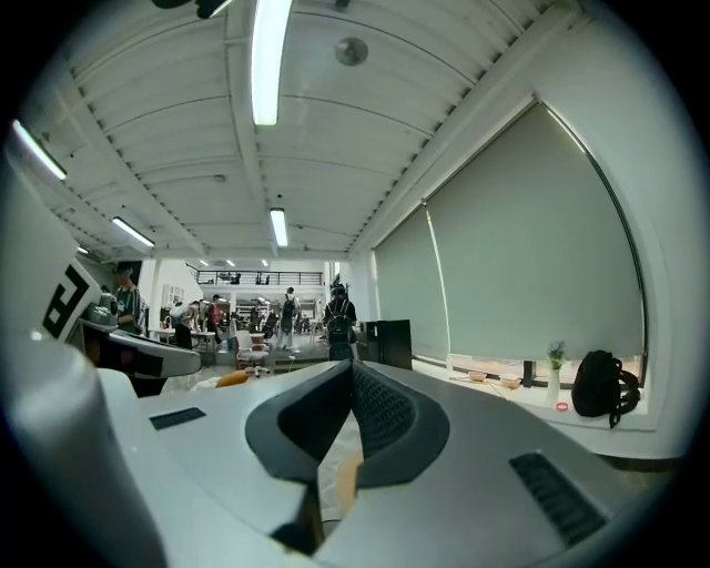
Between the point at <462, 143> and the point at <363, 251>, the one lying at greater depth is the point at <363, 251>.
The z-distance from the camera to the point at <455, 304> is 1.6 m.
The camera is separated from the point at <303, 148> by 1.5 m.
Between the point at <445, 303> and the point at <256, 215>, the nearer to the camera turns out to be the point at <445, 303>.
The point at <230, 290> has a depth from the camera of 4.3 m.
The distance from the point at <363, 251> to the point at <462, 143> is 2.7 m.
